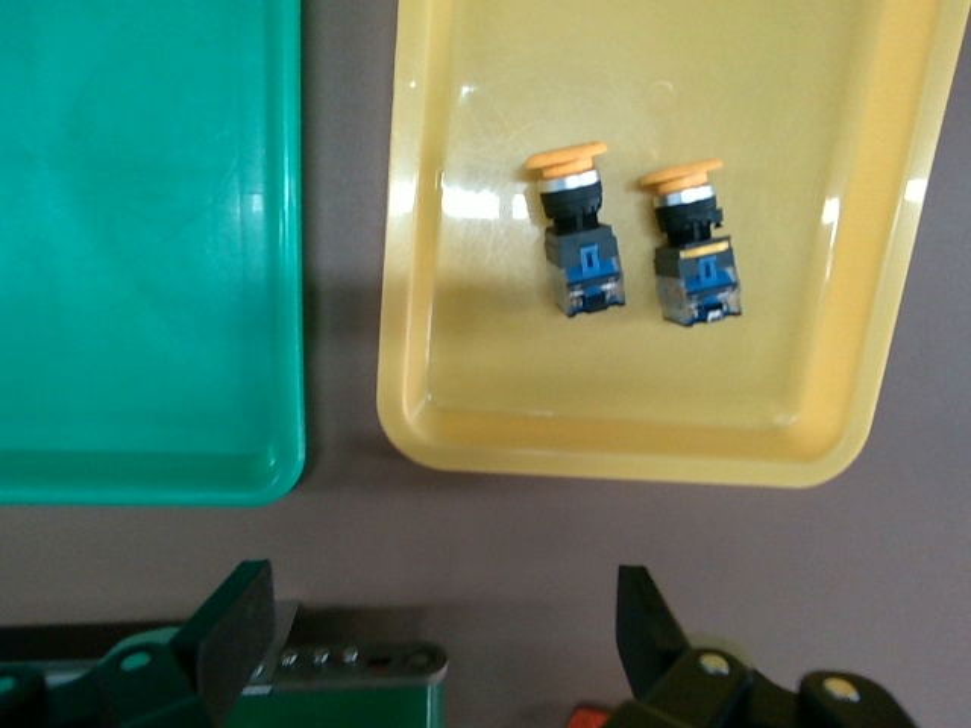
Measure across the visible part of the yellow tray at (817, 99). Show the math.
Real size ~ 26.5 cm
Edge pixels: (388, 218), (911, 245)
Size in the image = sqrt((911 - 388)**2 + (245 - 218)**2) = 524 px
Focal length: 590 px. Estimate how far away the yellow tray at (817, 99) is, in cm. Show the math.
Depth = focal length * real size / size in the image = 590 * 26.5 / 524 = 29.8 cm
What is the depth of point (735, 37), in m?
0.295
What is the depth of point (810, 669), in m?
0.379
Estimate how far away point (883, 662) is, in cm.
38.3
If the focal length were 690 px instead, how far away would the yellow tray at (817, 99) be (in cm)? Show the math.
Depth = focal length * real size / size in the image = 690 * 26.5 / 524 = 34.9 cm
